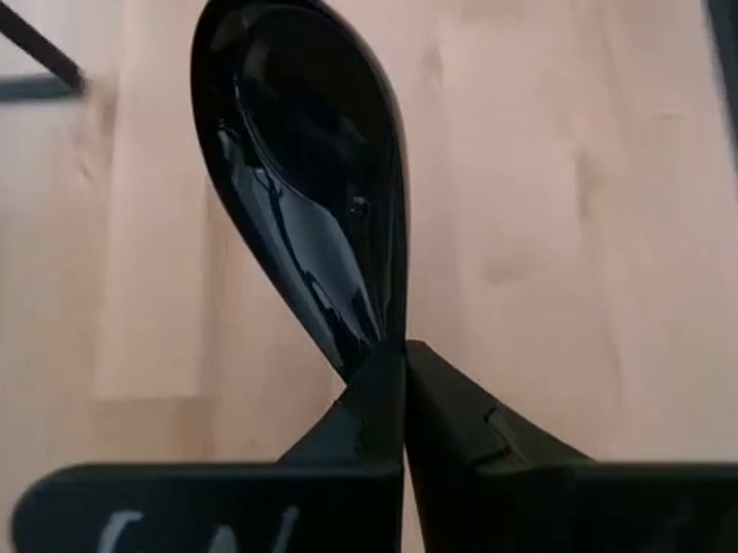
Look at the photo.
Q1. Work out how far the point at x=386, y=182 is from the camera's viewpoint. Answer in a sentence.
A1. The point at x=386, y=182 sits about 105 mm away.

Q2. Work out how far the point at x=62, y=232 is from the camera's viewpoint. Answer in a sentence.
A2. It's roughly 194 mm from the lens.

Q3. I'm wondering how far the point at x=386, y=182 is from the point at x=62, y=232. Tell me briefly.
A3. Just about 154 mm.

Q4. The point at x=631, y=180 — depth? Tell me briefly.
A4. 182 mm from the camera.

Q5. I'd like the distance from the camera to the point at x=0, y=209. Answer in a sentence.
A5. That's 198 mm.

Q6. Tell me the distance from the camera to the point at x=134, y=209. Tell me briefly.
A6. Estimated at 194 mm.

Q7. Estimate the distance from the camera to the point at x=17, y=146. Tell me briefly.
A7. Roughly 203 mm from the viewpoint.

